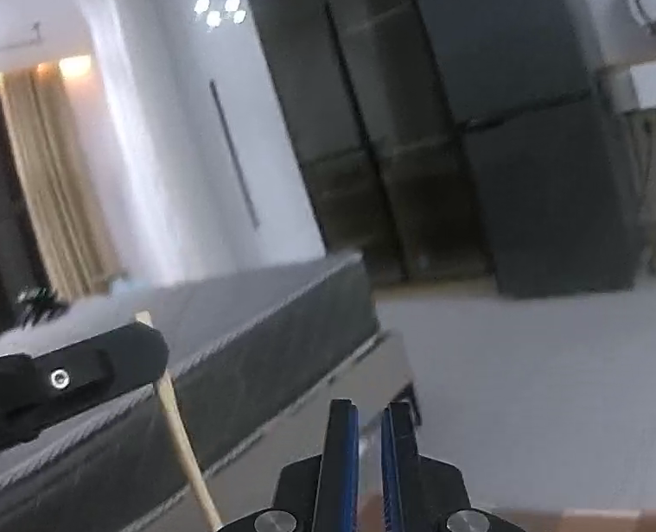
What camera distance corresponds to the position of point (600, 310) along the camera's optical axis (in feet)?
4.855

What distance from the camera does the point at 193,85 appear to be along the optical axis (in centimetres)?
253.7

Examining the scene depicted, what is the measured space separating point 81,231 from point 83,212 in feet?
0.477

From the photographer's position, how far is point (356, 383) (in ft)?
3.445

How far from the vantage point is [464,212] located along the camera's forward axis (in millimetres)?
1911

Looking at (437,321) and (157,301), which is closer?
(157,301)

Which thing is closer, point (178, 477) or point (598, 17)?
point (178, 477)

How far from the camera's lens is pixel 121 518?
666 mm

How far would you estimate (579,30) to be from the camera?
1.363 metres

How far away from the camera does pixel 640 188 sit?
1704 millimetres

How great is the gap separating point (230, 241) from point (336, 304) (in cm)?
175.6

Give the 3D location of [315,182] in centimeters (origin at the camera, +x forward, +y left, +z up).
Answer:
(227.2, 5.4, 35.8)

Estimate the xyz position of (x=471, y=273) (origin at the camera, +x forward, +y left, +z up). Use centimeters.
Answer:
(197.1, -54.4, -2.7)

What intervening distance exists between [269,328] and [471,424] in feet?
1.806

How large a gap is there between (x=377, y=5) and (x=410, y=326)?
119.1cm

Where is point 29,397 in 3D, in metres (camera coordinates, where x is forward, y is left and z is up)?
(0.105, 0.069, -0.029)

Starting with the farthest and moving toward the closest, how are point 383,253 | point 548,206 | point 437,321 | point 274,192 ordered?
point 274,192
point 383,253
point 437,321
point 548,206

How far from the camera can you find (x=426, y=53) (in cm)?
175.8

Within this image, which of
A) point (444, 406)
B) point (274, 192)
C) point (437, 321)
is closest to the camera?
point (444, 406)

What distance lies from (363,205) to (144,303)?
1.043 m

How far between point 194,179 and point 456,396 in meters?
1.881

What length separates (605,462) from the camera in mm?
855

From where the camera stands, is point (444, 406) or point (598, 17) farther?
point (598, 17)
